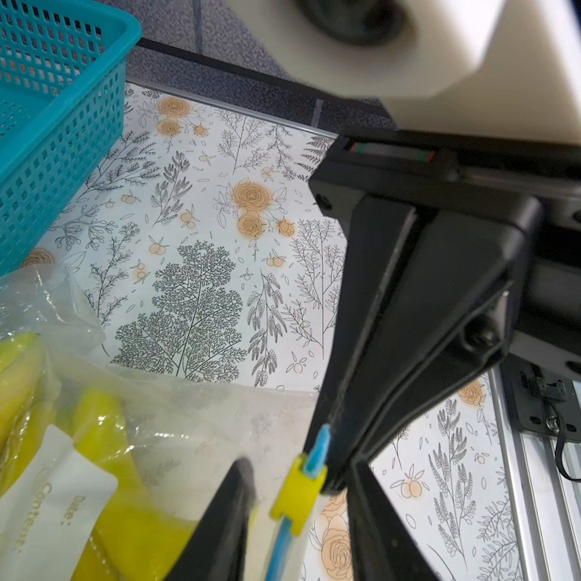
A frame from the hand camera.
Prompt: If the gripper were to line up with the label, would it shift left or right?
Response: left

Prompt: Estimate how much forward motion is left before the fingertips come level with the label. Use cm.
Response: 2.5

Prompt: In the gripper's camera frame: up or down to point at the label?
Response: down

